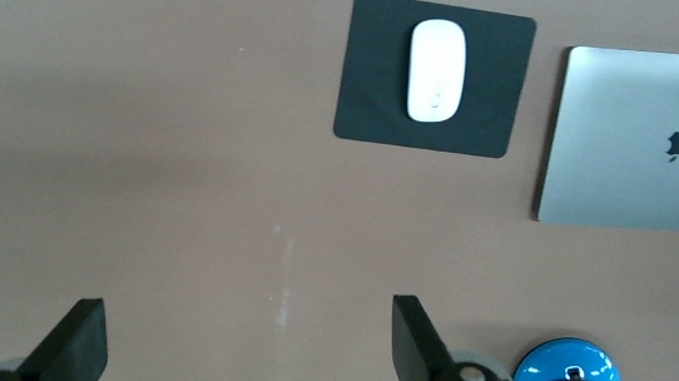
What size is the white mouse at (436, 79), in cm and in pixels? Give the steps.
Real span ≈ 11.3 cm
Edge pixels: (434, 122), (440, 18)
Span in pixels = √((440 - 434)² + (122 - 18)²) = 104 px
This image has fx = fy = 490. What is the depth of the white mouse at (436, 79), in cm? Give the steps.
Depth = focal length × real span / span in pixels = 490 × 11.3 / 104 = 53.2 cm
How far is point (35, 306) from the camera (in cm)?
58.9
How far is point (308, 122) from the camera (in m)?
0.552
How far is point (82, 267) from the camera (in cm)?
58.0
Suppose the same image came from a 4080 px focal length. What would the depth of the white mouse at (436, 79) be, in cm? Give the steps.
Depth = focal length × real span / span in pixels = 4080 × 11.3 / 104 = 443.3 cm
